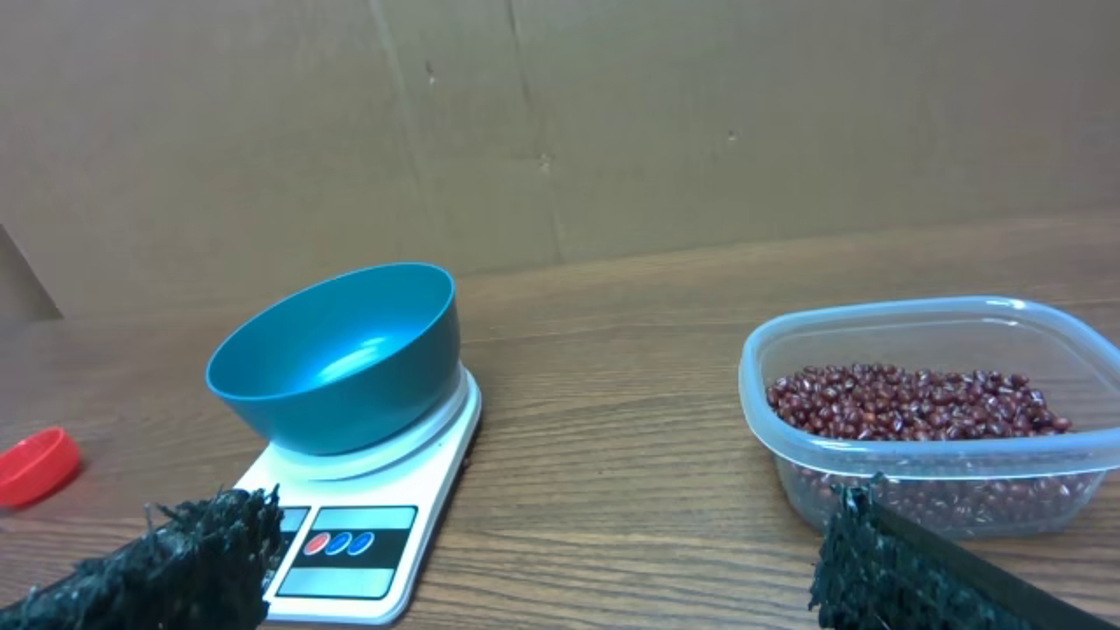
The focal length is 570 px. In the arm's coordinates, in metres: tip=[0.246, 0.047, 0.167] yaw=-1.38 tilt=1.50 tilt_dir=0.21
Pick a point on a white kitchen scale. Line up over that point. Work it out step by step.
White kitchen scale: at (363, 499)
Going straight down, the gripper lands: below the picture
Error right in the picture ≈ -0.151 m
Error up in the picture ≈ 0.176 m
Picture right, in the arm's axes = (cos(yaw), sin(yaw)) = (cos(-1.38), sin(-1.38)) = (0.190, -0.982)
Picture up, in the arm's axes = (-sin(yaw), cos(yaw)) = (0.982, 0.190)
Move = error right × picture right + error up × picture up = -0.151 × (0.190, -0.982) + 0.176 × (0.982, 0.190) = (0.144, 0.182) m
Target = tip + move = (0.246, 0.047) + (0.144, 0.182) = (0.390, 0.229) m
Distance to move = √(0.144² + 0.182²) = 0.232 m
Lined up before the move (within 0.02 m)? 0.232 ≥ 0.02, so no
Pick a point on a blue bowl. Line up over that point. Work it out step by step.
Blue bowl: at (347, 401)
Going straight down, the gripper lands: below the picture
Error right in the picture ≈ -0.141 m
Error up in the picture ≈ 0.188 m
Picture right, in the arm's axes = (cos(yaw), sin(yaw)) = (cos(-1.38), sin(-1.38)) = (0.190, -0.982)
Picture up, in the arm's axes = (-sin(yaw), cos(yaw)) = (0.982, 0.190)
Move = error right × picture right + error up × picture up = -0.141 × (0.190, -0.982) + 0.188 × (0.982, 0.190) = (0.158, 0.174) m
Target = tip + move = (0.246, 0.047) + (0.158, 0.174) = (0.404, 0.221) m
Distance to move = √(0.158² + 0.174²) = 0.235 m
Lined up before the move (within 0.02 m)? 0.235 ≥ 0.02, so no
